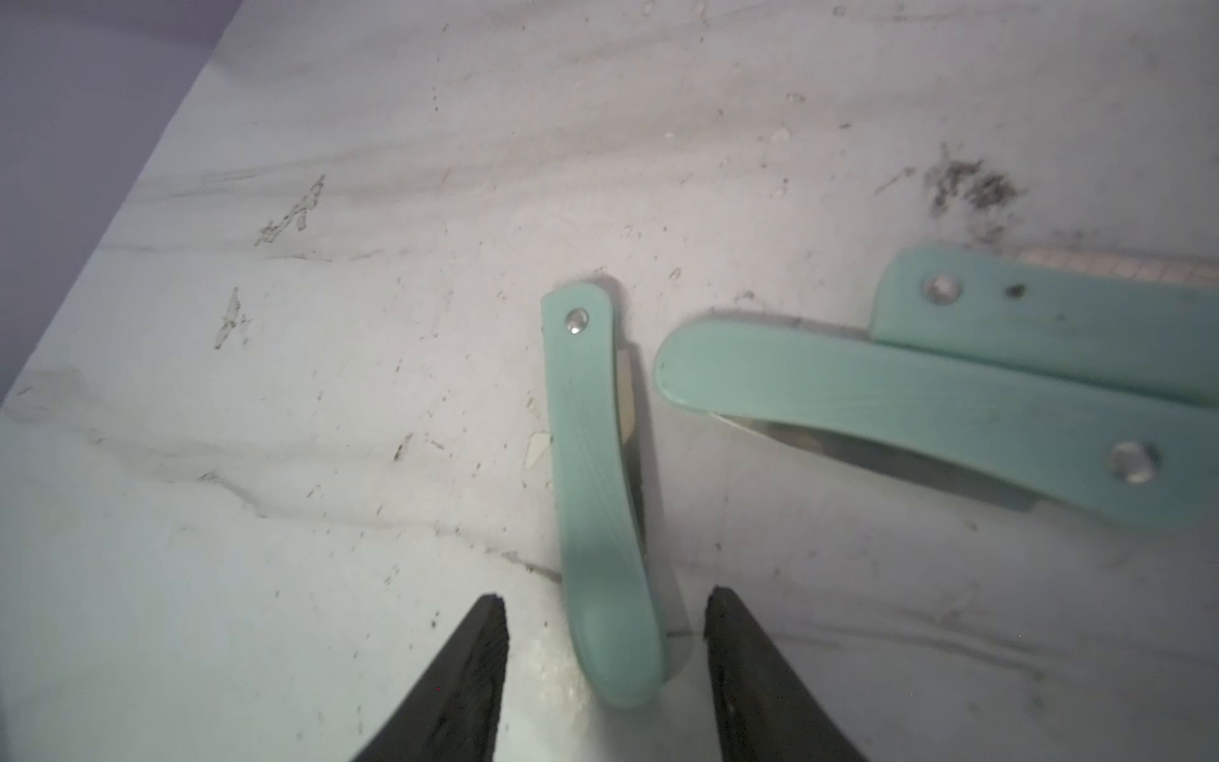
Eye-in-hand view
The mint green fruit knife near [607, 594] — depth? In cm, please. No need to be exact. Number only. 10
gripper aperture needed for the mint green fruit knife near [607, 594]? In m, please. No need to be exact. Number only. 0.02
